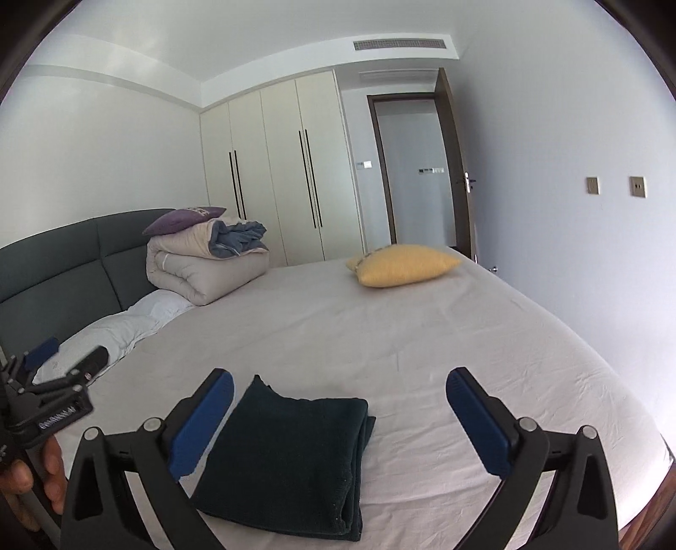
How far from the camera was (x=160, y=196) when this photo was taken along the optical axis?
1819mm

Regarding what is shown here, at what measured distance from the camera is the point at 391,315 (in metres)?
0.78

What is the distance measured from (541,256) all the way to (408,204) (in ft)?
9.16

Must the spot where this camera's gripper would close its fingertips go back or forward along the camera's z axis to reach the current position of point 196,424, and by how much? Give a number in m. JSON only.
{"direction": "back", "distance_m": 0.055}

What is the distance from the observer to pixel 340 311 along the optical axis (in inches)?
35.30

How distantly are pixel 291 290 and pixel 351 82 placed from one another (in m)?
3.50

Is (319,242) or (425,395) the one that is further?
(319,242)

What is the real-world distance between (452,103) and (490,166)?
0.91 m

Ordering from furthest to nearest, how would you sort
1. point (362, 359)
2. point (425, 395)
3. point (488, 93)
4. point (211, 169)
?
point (211, 169), point (488, 93), point (362, 359), point (425, 395)

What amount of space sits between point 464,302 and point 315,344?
1.579ft

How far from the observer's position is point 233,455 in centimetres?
32.2

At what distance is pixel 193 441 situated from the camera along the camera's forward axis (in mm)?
70

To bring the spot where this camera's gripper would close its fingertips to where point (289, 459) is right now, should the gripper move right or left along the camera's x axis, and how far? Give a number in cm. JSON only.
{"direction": "left", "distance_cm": 6.8}

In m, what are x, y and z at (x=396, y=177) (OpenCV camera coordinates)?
(0.974, -1.827, 3.880)

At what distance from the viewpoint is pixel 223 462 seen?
0.31 meters

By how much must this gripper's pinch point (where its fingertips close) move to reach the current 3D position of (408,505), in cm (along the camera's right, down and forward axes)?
(8.6, 22.6, 9.4)

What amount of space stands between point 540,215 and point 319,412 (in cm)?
206.8

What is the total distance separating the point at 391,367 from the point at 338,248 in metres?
2.31

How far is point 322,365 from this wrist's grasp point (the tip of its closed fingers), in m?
0.48

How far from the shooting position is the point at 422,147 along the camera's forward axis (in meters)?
3.72

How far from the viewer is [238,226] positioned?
1.49 metres

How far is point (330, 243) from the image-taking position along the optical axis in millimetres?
2734

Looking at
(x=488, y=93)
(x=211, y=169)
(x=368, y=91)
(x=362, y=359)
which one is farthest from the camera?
(x=368, y=91)

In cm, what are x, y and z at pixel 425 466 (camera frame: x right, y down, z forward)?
(12.0, 24.0, 27.5)

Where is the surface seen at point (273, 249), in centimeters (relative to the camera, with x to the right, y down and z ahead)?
(-69.0, -43.4, 274.0)

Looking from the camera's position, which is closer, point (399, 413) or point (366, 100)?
point (399, 413)

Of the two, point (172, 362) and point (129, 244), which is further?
point (129, 244)
